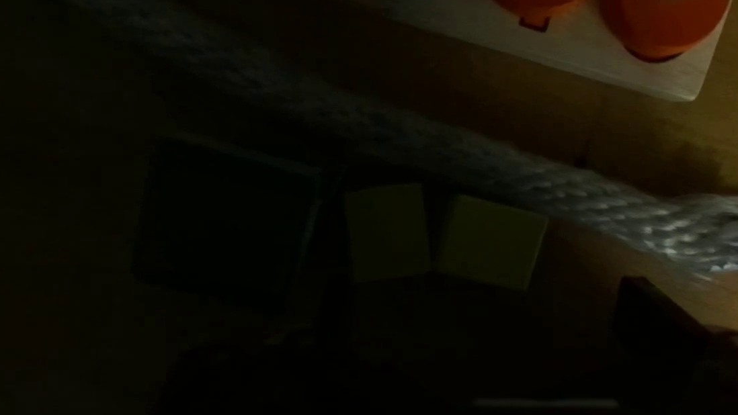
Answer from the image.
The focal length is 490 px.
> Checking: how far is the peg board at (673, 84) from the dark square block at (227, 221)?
147mm
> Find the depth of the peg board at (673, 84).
163mm
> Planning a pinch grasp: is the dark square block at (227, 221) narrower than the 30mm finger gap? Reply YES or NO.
NO
